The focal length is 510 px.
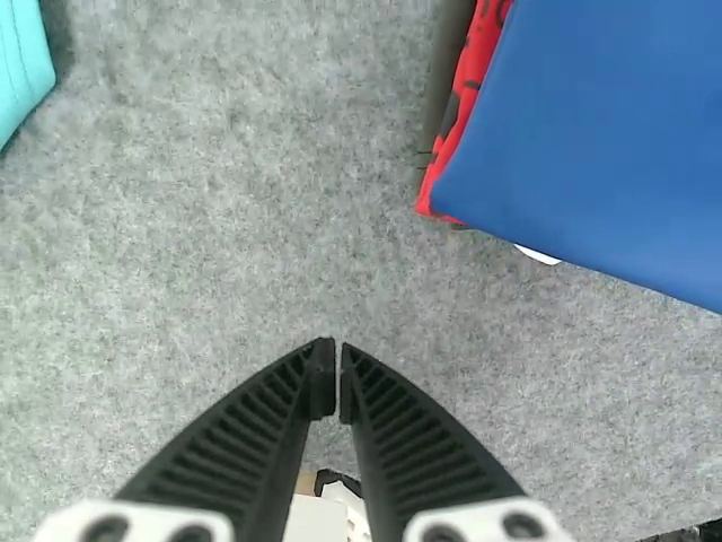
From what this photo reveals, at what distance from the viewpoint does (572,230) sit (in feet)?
0.56

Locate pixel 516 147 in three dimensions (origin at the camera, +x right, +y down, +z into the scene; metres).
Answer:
(0.047, -0.041, 0.167)

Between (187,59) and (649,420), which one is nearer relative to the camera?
(187,59)

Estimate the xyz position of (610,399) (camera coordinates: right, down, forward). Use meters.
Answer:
(0.123, 0.066, 0.263)

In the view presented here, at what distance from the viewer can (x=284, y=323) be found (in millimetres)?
250

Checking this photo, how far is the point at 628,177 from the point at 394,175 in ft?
0.34

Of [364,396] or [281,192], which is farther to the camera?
[281,192]

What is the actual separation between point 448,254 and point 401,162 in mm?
49

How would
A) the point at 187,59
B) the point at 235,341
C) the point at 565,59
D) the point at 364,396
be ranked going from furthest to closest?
the point at 235,341 → the point at 187,59 → the point at 565,59 → the point at 364,396

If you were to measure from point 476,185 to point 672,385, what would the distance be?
0.17m

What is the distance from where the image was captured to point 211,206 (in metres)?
0.24

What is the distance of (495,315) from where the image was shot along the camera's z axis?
0.25m

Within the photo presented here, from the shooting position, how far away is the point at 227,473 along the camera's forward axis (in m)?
0.09

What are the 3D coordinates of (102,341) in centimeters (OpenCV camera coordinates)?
(-13.2, 3.4, 25.0)

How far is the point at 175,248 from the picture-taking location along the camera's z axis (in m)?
0.24

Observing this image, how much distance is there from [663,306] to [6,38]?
12.68 inches

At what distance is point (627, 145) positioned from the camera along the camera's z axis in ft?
0.53

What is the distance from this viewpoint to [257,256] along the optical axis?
0.24 meters

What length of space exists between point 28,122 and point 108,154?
3.7 cm

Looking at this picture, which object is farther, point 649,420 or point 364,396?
point 649,420

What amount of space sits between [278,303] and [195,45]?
120mm

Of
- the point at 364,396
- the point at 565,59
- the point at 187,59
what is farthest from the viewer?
the point at 187,59

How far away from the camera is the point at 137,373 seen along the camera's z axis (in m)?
0.25
